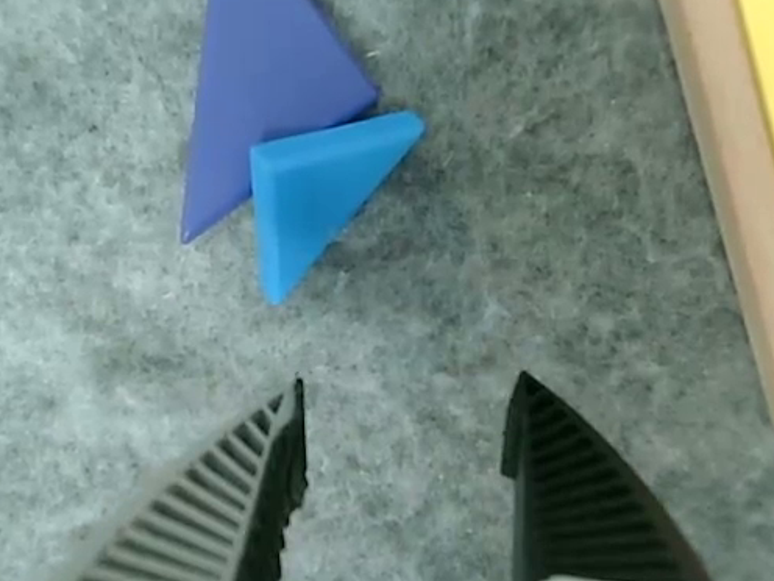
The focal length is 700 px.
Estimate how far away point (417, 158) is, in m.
0.149
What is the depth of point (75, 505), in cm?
16.2
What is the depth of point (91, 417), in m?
0.158
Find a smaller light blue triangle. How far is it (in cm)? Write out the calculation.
Position in the image: (317, 177)
Endpoints: (265, 142), (352, 216)
Span in pixels = sqrt((352 - 265)^2 + (216 - 142)^2) = 114 px
True span ≈ 2.3 cm
Distance from the camera = focal length * true span / span in pixels = 700 * 2.3 / 114 = 14.1 cm
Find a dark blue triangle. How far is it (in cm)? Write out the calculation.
Position in the image: (278, 75)
Endpoints: (199, 80), (375, 101)
Span in pixels = sqrt((375 - 199)^2 + (101 - 80)^2) = 177 px
True span ≈ 3.4 cm
Distance from the camera = focal length * true span / span in pixels = 700 * 3.4 / 177 = 13.4 cm
